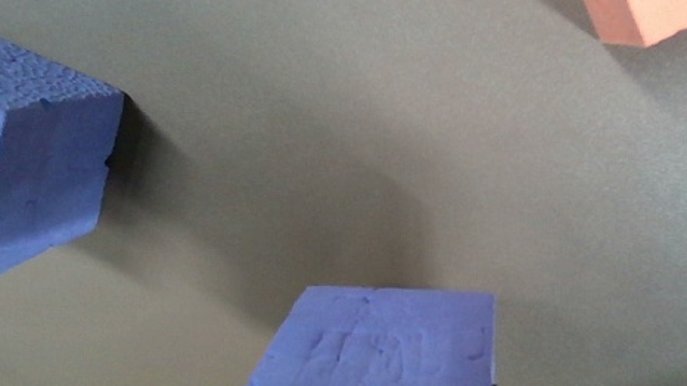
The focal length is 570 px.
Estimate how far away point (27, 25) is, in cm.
21.0
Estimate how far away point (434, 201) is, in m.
0.211
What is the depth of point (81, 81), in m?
0.203
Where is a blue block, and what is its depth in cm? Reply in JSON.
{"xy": [28, 127], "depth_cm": 16.9}
